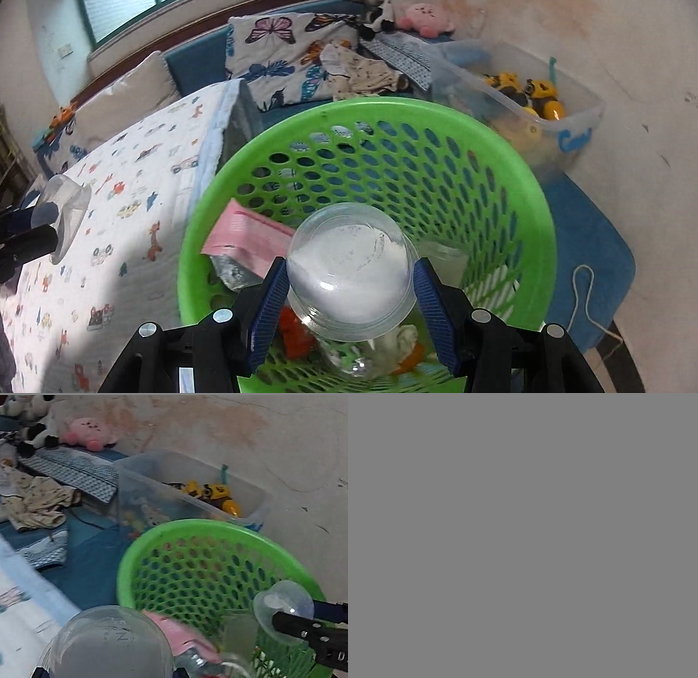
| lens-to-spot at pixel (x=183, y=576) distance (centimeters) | 43 |
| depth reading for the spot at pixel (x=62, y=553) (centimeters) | 76 |
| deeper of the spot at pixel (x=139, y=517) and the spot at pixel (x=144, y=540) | spot at pixel (x=139, y=517) |
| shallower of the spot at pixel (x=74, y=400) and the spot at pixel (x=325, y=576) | spot at pixel (x=325, y=576) |
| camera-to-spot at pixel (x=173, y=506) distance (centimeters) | 78 |
